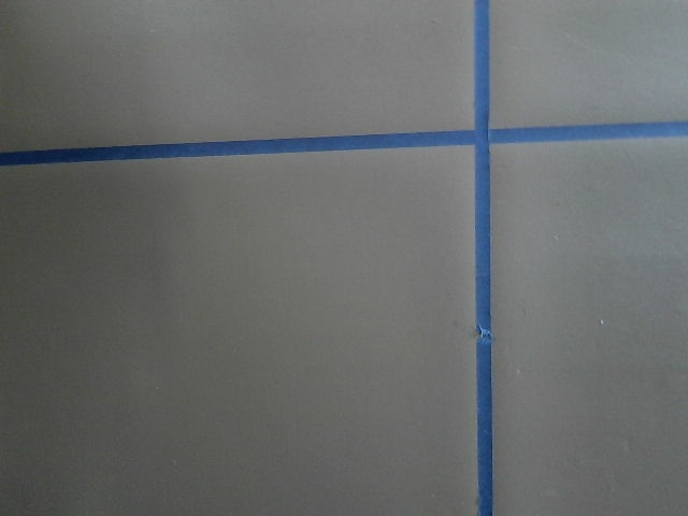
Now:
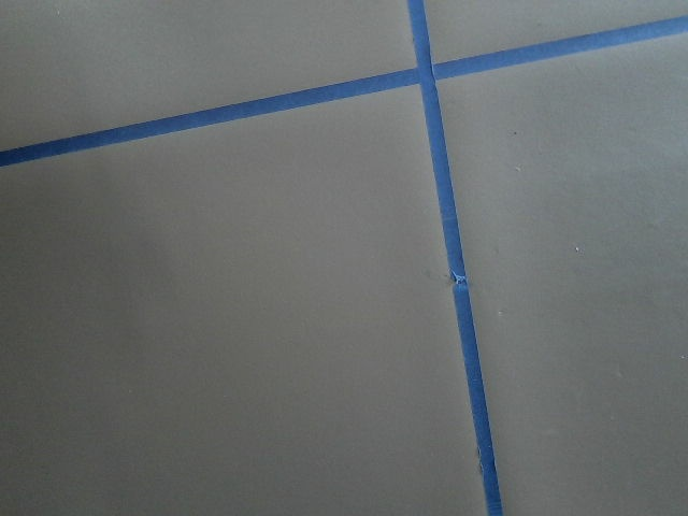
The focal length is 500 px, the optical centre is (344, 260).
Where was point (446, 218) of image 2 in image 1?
[480, 274]
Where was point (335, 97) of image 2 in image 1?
[393, 145]
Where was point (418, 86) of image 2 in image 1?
[472, 147]
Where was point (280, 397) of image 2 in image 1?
[296, 417]
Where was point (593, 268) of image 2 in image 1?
[615, 343]
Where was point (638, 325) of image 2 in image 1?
[650, 404]
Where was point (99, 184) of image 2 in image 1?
[161, 192]
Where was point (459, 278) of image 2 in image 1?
[484, 332]
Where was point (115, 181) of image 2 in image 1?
[177, 191]
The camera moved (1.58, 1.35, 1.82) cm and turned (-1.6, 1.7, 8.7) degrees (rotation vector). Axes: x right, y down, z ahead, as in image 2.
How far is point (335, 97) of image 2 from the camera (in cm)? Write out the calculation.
Match in image 1: (393, 145)
Lens distortion: small
With the camera's turn undone = (393, 145) rotated by (1.6, -1.7, -8.7) degrees = (359, 125)
Parallax in y = 125 - 97 = 28 px
Pixels from centre = 125 - 260 = -135 px
Depth = (focal length * move down - pixels from centre * move ahead) / parallax = (500 * 1.35 - (-135) * 1.82) / 28 = (675 - (-245.7)) / 28 = 920.7 / 28 = 32.9 cm
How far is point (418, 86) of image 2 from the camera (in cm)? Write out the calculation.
Match in image 1: (472, 147)
Lens distortion: small
With the camera's turn undone = (472, 147) rotated by (1.6, -1.7, -8.7) degrees = (438, 116)
Parallax in y = 116 - 86 = 30 px
Pixels from centre = 116 - 260 = -144 px
Depth = (focal length * move down - pixels from centre * move ahead) / parallax = (500 * 1.35 - (-144) * 1.82) / 30 = (675 - (-262.08)) / 30 = 937.08 / 30 = 31.2 cm
